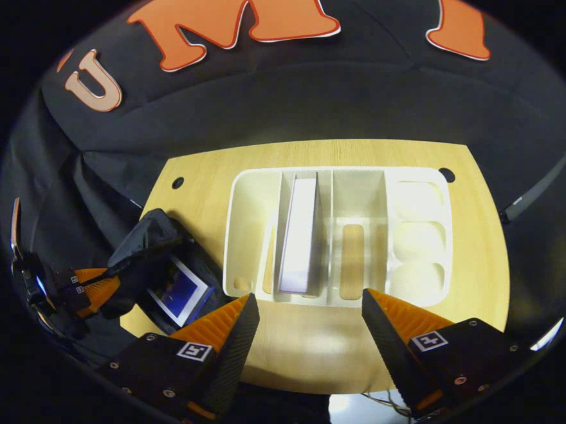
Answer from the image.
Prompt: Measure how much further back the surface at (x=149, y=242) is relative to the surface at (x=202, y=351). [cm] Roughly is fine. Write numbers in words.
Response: Forty centimetres.

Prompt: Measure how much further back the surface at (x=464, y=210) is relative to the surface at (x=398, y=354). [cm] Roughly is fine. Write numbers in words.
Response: Thirty centimetres.

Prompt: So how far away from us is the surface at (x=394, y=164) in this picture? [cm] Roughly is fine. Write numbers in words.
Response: Forty-eight centimetres.

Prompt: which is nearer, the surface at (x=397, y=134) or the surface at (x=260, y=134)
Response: The surface at (x=397, y=134).

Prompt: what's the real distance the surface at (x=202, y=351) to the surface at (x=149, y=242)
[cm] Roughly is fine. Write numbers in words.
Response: Fifty-one centimetres.

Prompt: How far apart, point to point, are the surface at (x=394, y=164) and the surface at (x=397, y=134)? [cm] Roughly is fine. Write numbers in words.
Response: Ten centimetres.

